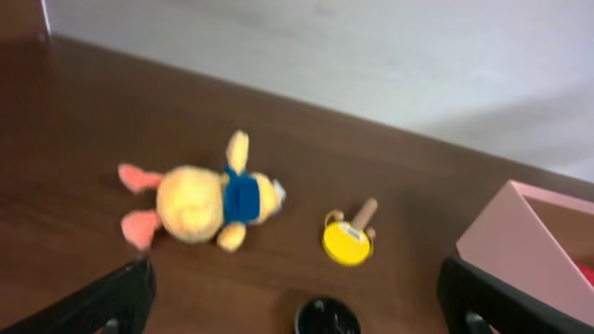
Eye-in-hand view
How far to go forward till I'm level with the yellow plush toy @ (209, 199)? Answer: 150 mm
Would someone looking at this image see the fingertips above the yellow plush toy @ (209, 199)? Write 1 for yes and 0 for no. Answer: 0
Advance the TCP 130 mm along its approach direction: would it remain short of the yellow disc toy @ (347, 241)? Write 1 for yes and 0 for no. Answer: 1
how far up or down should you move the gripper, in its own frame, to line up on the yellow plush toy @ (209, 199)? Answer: Down by 67 mm
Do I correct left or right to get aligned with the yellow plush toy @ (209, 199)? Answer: Left
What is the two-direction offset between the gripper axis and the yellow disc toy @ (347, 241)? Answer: Right by 52 mm / down by 138 mm
